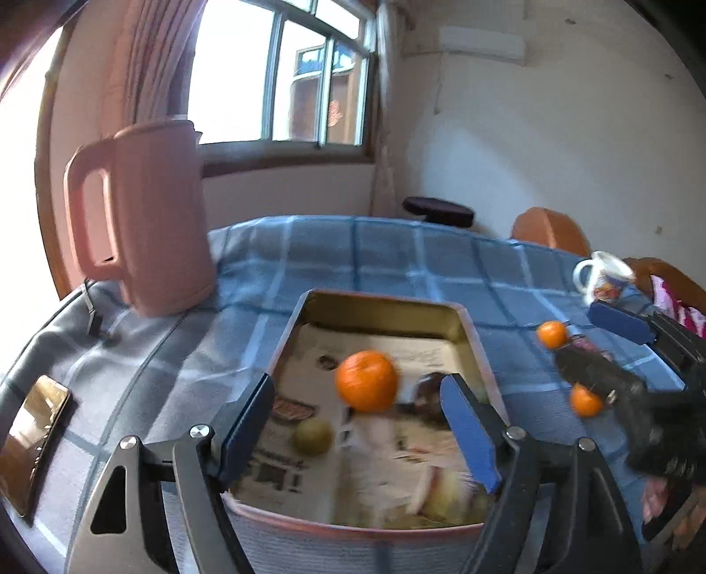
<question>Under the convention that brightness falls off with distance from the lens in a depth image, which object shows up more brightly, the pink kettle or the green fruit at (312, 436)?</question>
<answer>the green fruit</answer>
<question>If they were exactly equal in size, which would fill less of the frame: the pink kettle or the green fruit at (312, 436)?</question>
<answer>the pink kettle</answer>
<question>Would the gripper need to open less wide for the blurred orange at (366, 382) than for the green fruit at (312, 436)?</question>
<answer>no</answer>
